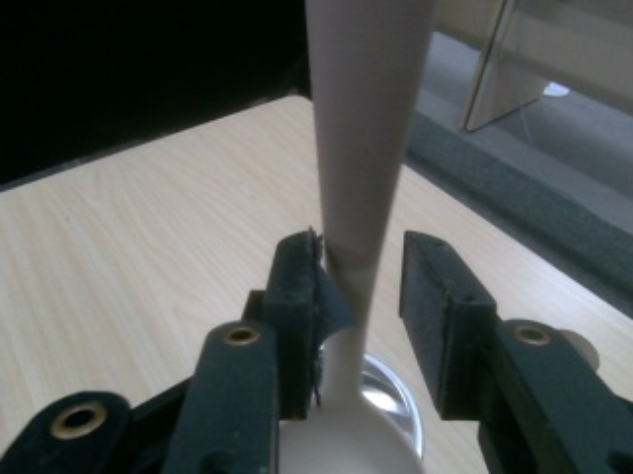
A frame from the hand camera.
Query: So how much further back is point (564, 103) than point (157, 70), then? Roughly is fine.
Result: 1314 mm farther.
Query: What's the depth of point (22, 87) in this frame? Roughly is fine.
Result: It's roughly 624 mm from the lens.
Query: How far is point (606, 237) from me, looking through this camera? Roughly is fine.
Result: The depth is 1430 mm.
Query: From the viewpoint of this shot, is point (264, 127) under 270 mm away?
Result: no
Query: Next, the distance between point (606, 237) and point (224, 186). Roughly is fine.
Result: About 1406 mm.
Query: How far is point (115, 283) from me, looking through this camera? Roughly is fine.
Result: About 436 mm.
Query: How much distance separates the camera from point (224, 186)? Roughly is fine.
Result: 548 mm or so.
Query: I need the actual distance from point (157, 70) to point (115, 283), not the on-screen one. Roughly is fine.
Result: I get 470 mm.
